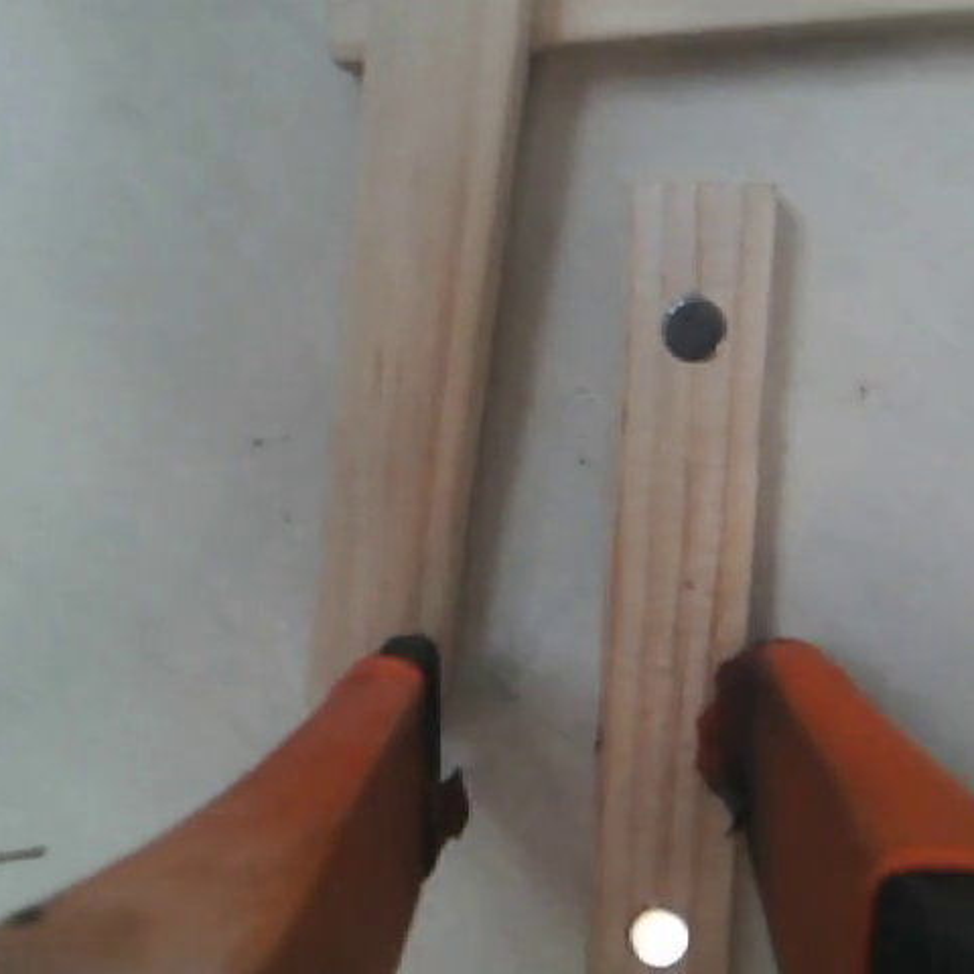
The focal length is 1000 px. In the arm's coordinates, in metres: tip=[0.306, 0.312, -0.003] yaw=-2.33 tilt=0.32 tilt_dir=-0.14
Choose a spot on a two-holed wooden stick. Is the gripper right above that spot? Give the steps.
Two-holed wooden stick: pixel (688, 508)
Going straight down, the gripper lands at: (601, 706)
Error right in the image ≈ 0.010 m
Error up in the image ≈ 0.024 m
Image right, in the arm's axes = (cos(yaw), sin(yaw)) = (cos(-2.33), sin(-2.33)) = (-0.688, -0.725)
Image up, in the arm's axes = (-sin(yaw), cos(yaw)) = (0.725, -0.688)
Move = error right × image right + error up × image up = 0.010 × (-0.688, -0.725) + 0.024 × (0.725, -0.688) = (0.011, -0.024) m
New position = tip + move = (0.306, 0.312) + (0.011, -0.024) = (0.317, 0.288) m
Length of the move = √(0.011² + (-0.024)²) = 0.026 m
Lined up (within 0.02 m)? 0.026 ≥ 0.02, so no
